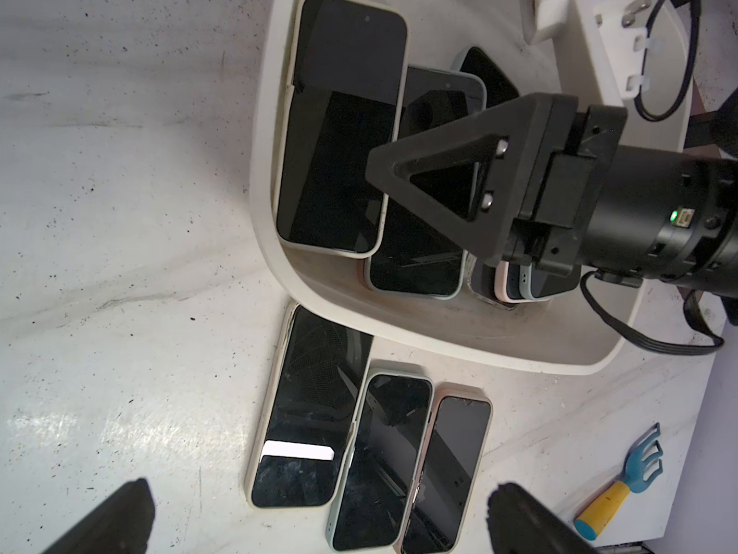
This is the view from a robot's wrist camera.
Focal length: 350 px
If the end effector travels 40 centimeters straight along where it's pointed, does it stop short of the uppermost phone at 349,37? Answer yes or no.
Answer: no
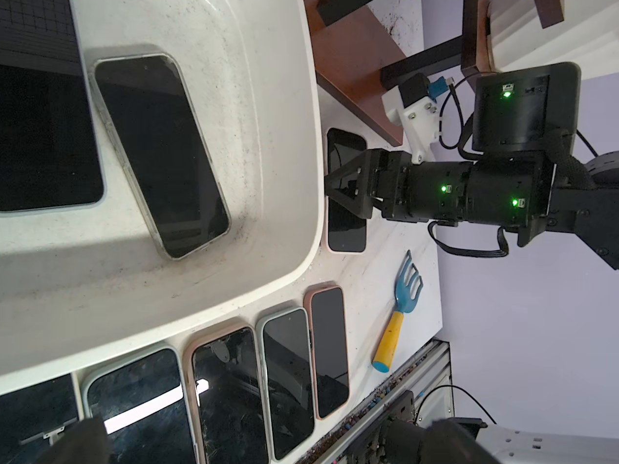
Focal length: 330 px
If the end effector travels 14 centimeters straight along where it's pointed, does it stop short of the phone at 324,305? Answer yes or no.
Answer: yes
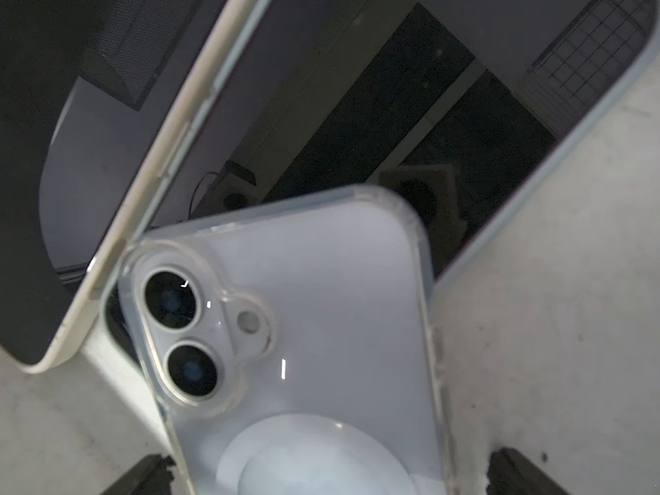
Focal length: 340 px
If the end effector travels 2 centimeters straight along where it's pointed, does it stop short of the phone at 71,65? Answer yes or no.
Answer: yes
